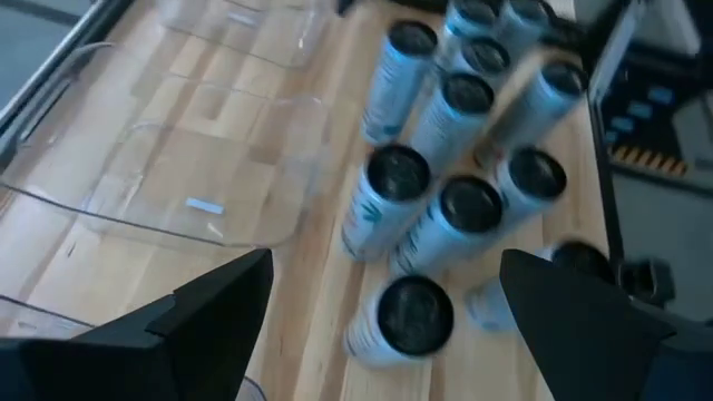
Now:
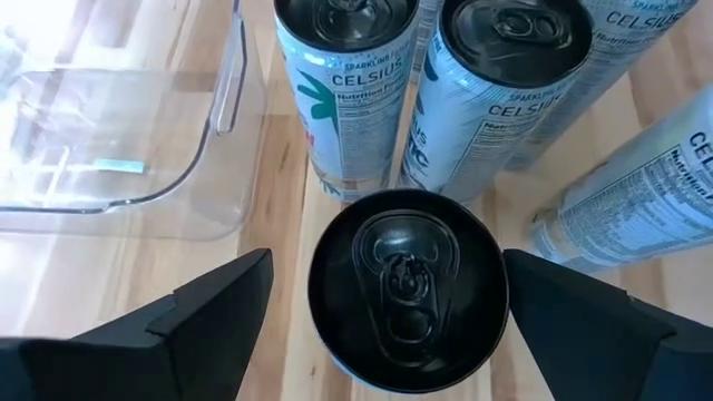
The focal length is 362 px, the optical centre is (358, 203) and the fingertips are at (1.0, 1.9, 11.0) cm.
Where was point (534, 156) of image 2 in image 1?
[475, 255]
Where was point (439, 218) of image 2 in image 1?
[430, 290]
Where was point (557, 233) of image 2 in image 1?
[482, 304]
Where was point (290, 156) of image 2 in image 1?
[322, 221]
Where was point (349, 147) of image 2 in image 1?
[375, 236]
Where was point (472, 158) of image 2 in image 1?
[442, 256]
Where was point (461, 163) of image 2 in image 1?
[437, 257]
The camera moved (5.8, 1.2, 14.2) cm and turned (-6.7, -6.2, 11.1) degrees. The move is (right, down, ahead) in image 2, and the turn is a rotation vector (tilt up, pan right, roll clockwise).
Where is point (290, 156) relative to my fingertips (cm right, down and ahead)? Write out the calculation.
Match in image 1: (322, 221)
Lens distortion: small
With the camera's turn undone = (322, 221) rotated by (6.7, 6.2, -11.1) degrees = (361, 182)
Parallax in x = 361 - 290 = 71 px
Pixels from centre = 361 - 358 = 3 px
Depth = (focal length × move right - pixels from centre × move ahead) / parallax = (362 × 5.8 - 3 × 14.2) / 71 = (2099.6 - 42.6) / 71 = 2057 / 71 = 29.0 cm
Right of the camera = (x - centre x) × depth / focal length = (290 - 358) × 29.0 / 362 = -5.4 cm
Down from the camera = (y - centre y) × depth / focal length = (156 - 203) × 29.0 / 362 = -3.8 cm
From the fingertips = (right, down, depth) - fingertips = (-5.4, -3.8, 29.0) - (1.0, 1.9, 11.0) = (-6.4, -5.7, 18.0) cm
Between the fingers? no
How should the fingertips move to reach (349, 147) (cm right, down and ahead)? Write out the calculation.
Match in image 1: (375, 236)
Lens distortion: small
With the camera's turn undone = (375, 236) rotated by (6.7, 6.2, -11.1) degrees = (416, 186)
Parallax in x = 416 - 349 = 67 px
Pixels from centre = 416 - 358 = 58 px
Depth = (focal length × move right - pixels from centre × move ahead) / parallax = (362 × 5.8 - 58 × 14.2) / 67 = (2099.6 - 823.6) / 67 = 1276 / 67 = 19.0 cm
Right of the camera = (x - centre x) × depth / focal length = (349 - 358) × 19.0 / 362 = -0.5 cm
Down from the camera = (y - centre y) × depth / focal length = (147 - 203) × 19.0 / 362 = -2.9 cm
From the fingertips = (right, down, depth) - fingertips = (-0.5, -2.9, 19.0) - (1.0, 1.9, 11.0) = (-1.5, -4.8, 8.0) cm
Between the fingers? no
